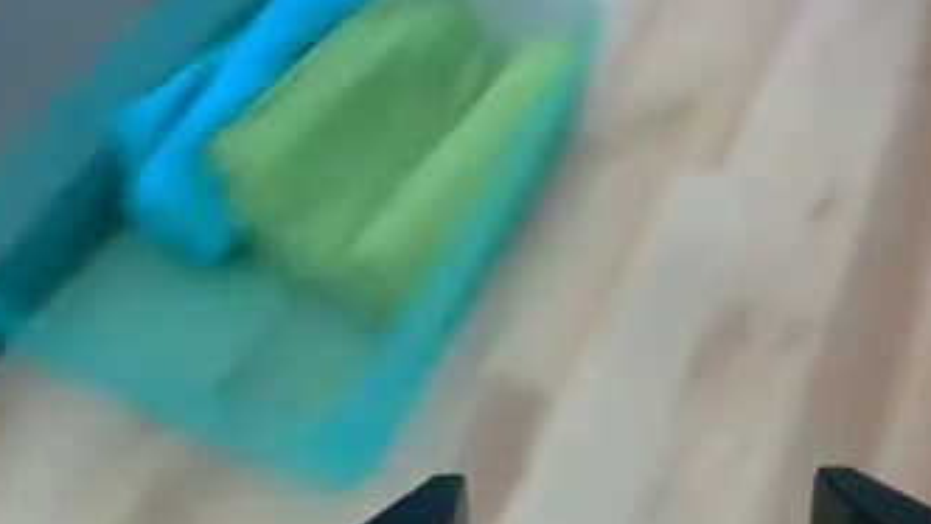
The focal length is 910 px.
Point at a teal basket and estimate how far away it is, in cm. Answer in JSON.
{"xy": [217, 346], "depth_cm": 38.7}
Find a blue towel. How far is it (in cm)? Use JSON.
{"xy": [166, 124], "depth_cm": 39.3}
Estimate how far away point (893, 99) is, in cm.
48.1
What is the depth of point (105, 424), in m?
0.37
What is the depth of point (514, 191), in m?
0.39
